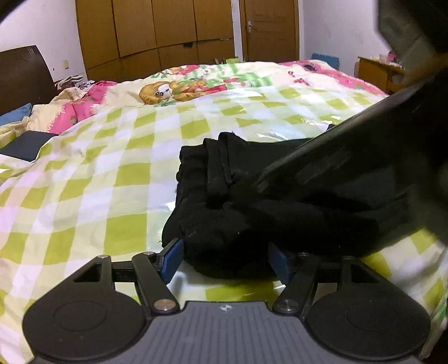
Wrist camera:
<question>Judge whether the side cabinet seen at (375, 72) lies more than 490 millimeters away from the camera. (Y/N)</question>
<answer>Y</answer>
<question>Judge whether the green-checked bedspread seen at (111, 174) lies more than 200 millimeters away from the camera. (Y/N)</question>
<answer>Y</answer>
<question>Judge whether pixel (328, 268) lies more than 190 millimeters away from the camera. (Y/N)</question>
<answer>N</answer>
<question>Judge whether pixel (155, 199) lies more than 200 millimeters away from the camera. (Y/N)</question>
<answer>Y</answer>
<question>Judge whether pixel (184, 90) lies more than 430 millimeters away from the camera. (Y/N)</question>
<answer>Y</answer>
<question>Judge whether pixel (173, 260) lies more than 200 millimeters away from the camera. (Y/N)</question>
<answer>N</answer>
